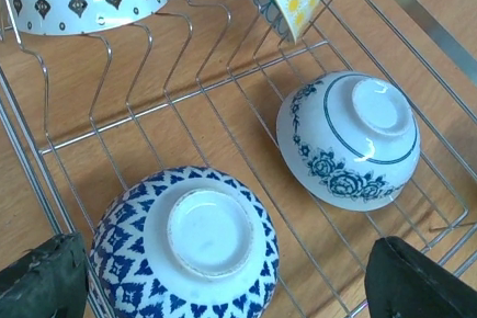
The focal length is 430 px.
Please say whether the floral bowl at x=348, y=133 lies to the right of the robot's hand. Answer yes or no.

yes

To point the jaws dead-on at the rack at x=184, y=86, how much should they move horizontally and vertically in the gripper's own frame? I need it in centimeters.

left: 3.9 centimeters, down: 7.4 centimeters

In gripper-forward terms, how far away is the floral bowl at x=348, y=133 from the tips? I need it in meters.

0.194 meters

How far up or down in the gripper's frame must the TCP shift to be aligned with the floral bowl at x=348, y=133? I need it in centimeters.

down: 7.6 centimeters

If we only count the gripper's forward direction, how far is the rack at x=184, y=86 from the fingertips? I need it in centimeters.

27.2 centimeters

